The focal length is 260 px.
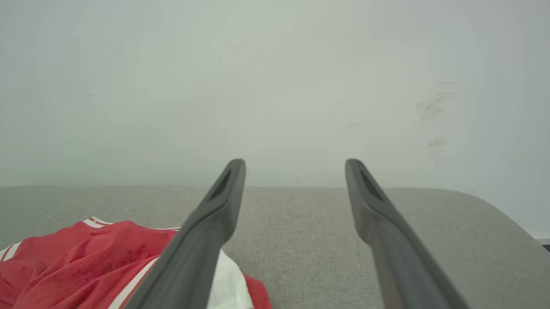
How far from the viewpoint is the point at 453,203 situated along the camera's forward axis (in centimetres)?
39.8

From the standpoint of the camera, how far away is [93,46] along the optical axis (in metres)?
0.615

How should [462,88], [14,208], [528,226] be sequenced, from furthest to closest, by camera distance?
[528,226] > [462,88] > [14,208]

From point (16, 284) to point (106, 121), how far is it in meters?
0.523

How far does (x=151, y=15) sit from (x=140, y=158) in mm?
360

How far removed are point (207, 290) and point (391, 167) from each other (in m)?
0.642

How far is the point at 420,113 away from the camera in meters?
0.572

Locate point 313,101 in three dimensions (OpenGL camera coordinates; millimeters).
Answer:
(91, 127, -595)

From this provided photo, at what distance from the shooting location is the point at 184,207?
0.421 m

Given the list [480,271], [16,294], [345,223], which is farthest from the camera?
[345,223]

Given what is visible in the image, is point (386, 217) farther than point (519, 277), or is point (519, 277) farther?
point (519, 277)

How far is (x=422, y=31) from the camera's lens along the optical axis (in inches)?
20.11

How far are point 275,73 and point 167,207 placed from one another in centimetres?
36.2

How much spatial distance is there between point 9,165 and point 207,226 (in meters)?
1.045

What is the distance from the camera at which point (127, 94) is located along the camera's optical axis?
25.47 inches

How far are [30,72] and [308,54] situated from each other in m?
0.705

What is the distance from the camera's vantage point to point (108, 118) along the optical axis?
67.7cm

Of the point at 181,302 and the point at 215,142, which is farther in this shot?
the point at 215,142

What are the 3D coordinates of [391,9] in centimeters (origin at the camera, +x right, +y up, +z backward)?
(24.2, 30.5, -50.5)

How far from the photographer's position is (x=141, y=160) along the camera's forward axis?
0.709m

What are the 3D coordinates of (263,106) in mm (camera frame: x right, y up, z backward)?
(-28, 115, -615)

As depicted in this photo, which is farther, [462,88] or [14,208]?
[462,88]

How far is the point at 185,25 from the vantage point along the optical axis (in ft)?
1.870
